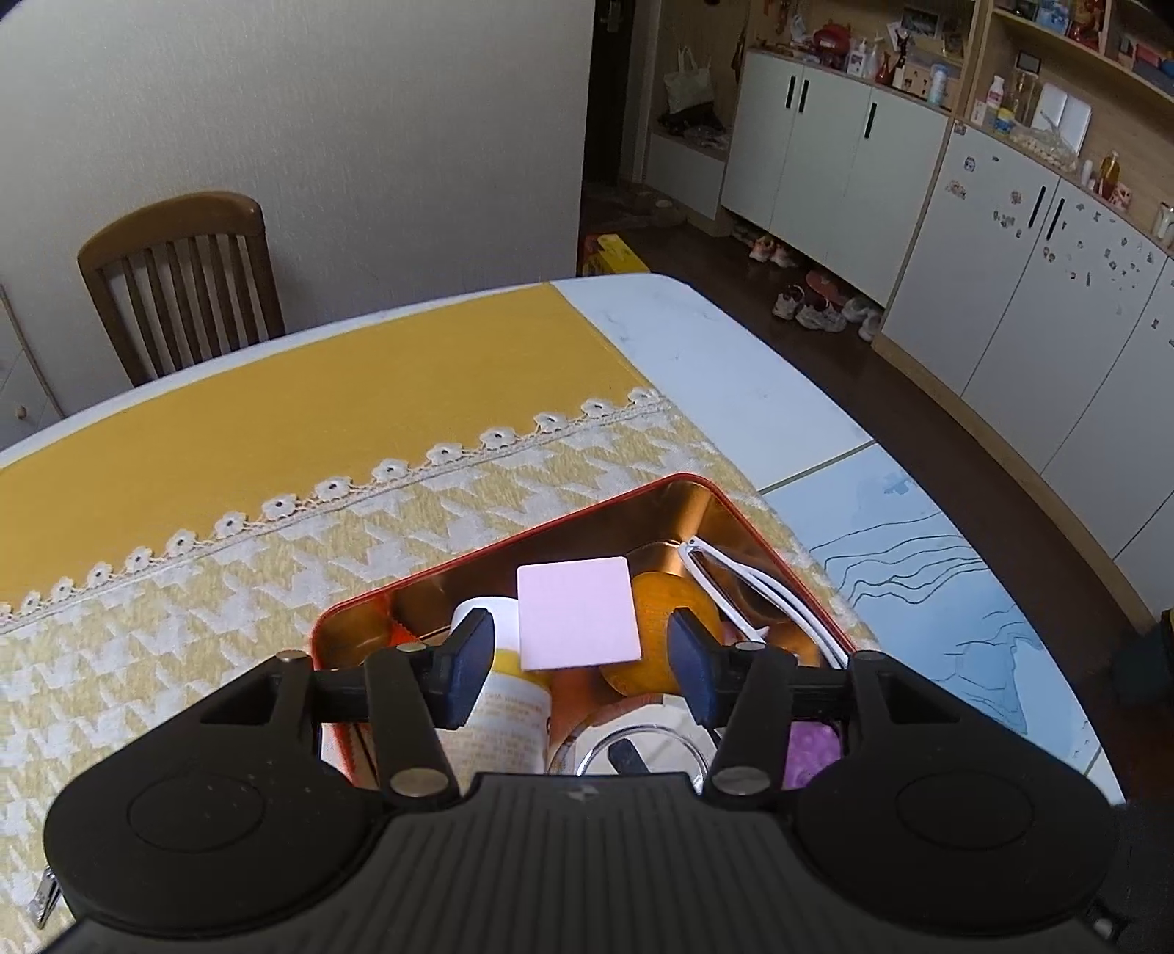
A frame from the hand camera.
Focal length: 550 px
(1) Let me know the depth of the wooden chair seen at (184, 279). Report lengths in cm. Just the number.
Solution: 77.5
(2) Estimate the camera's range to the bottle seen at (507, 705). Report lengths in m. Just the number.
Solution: 0.181
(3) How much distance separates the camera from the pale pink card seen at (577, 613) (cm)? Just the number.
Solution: 19.3
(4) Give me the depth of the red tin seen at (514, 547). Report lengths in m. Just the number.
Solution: 0.218
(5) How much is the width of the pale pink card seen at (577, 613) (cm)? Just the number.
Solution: 4.2
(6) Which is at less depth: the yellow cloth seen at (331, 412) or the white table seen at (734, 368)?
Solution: yellow cloth
